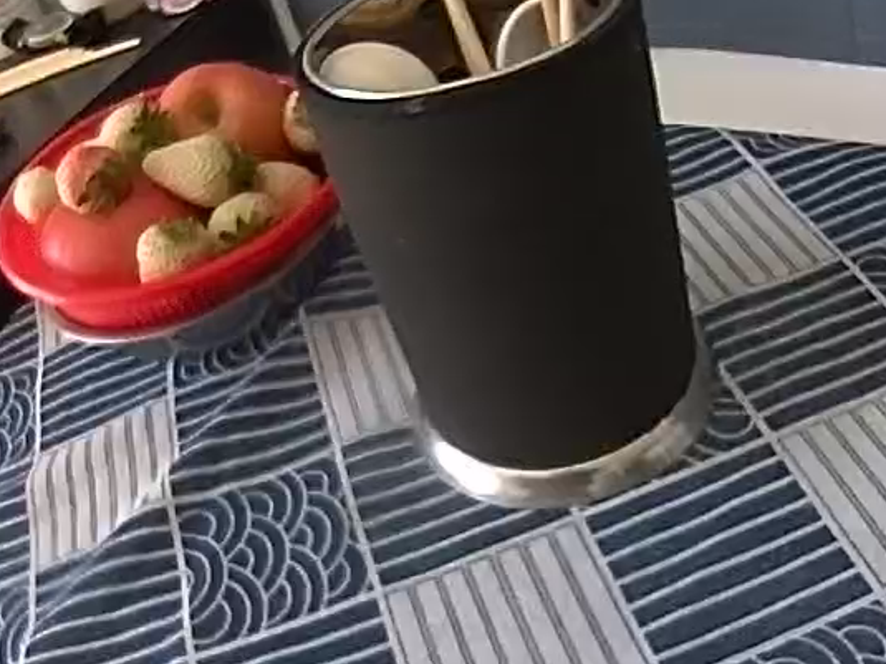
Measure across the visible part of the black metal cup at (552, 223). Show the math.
Real size ≈ 9.6 cm
Endpoints: (366, 258), (672, 202)
Apparent size = √((672 - 366)² + (258 - 202)²) = 311 px
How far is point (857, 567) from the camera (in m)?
0.32
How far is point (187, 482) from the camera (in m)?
0.39
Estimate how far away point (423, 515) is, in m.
0.37
